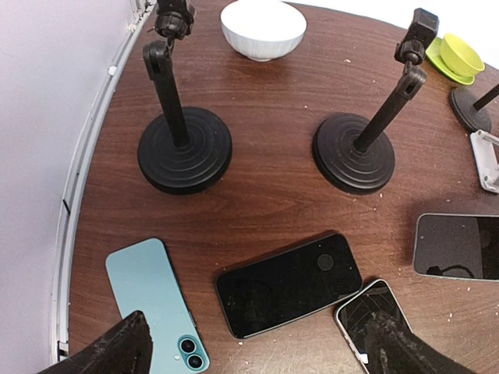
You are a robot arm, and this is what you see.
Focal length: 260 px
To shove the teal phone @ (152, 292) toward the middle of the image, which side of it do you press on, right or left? left
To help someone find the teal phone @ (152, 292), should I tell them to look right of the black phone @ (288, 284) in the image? no
